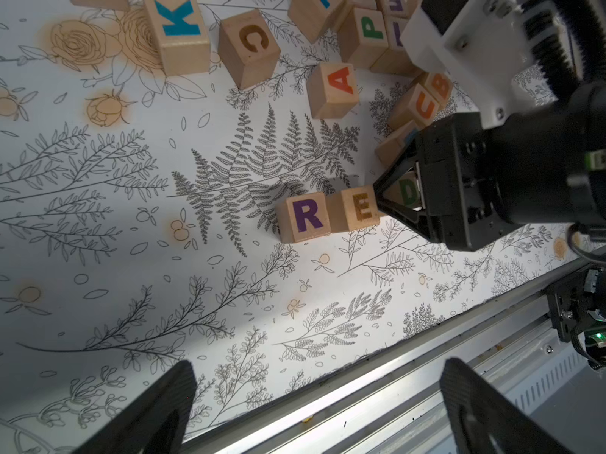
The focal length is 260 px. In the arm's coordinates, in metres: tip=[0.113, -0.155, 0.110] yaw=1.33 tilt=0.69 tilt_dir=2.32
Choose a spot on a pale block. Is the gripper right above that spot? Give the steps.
Pale block: pixel (333, 93)
Where the gripper would land: (258, 311)
Error right in the picture ≈ 0.046 m
Error up in the picture ≈ 0.151 m
Picture right, in the arm's axes = (cos(yaw), sin(yaw)) = (cos(1.33), sin(1.33)) = (0.238, 0.971)
Picture up, in the arm's axes = (-sin(yaw), cos(yaw)) = (-0.971, 0.238)
Move = error right * picture right + error up * picture up = 0.046 * (0.238, 0.971) + 0.151 * (-0.971, 0.238) = (-0.136, 0.081) m
New position = tip + move = (0.113, -0.155) + (-0.136, 0.081) = (-0.023, -0.074) m
Length of the move = sqrt((-0.136)^2 + 0.081^2) = 0.158 m
Lined up (within 0.02 m)? 0.158 >= 0.02, so no
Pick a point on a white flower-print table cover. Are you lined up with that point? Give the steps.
White flower-print table cover: pixel (121, 174)
Where the gripper would land: (258, 311)
Error right in the picture ≈ -0.087 m
Error up in the picture ≈ 0.087 m
Picture right, in the arm's axes = (cos(yaw), sin(yaw)) = (cos(1.33), sin(1.33)) = (0.238, 0.971)
Picture up, in the arm's axes = (-sin(yaw), cos(yaw)) = (-0.971, 0.238)
Move = error right * picture right + error up * picture up = -0.087 * (0.238, 0.971) + 0.087 * (-0.971, 0.238) = (-0.105, -0.064) m
New position = tip + move = (0.113, -0.155) + (-0.105, -0.064) = (0.008, -0.219) m
Length of the move = sqrt((-0.105)^2 + (-0.064)^2) = 0.123 m
Lined up (within 0.02 m)? 0.123 >= 0.02, so no
